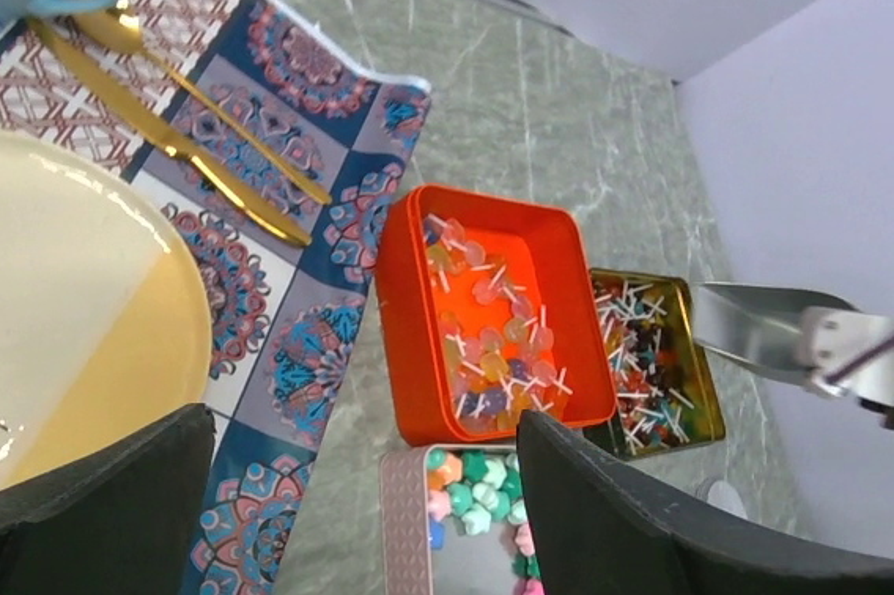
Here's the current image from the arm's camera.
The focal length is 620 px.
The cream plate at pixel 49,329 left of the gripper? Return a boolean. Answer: true
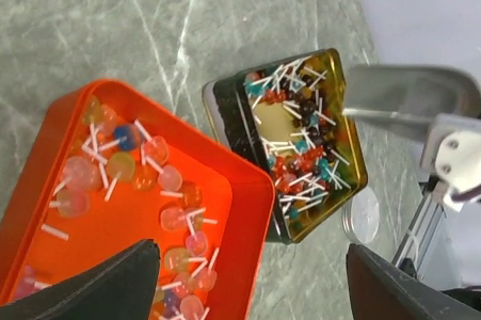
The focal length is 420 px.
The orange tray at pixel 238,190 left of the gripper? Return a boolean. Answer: true
